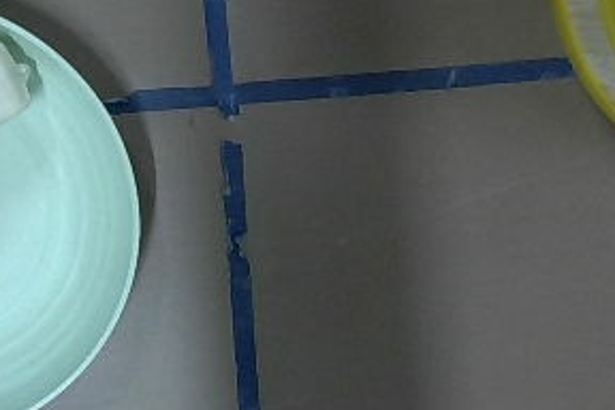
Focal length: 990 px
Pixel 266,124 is 0.000 m above the table.
